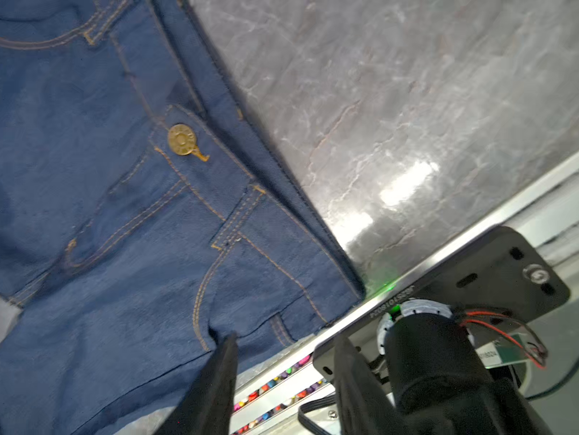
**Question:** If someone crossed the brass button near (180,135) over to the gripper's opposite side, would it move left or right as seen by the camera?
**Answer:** Right.

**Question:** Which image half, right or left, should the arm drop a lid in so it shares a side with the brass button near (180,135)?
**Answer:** Left.

